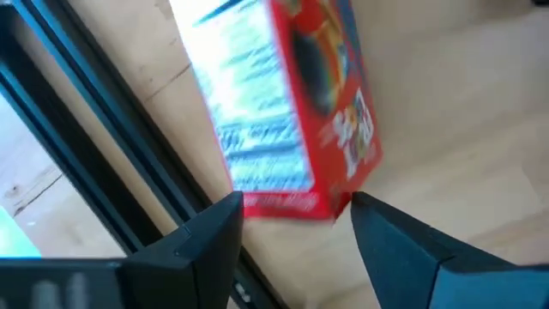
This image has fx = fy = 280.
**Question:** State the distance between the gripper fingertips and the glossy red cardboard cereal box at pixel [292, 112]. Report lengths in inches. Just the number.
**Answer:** 1.5

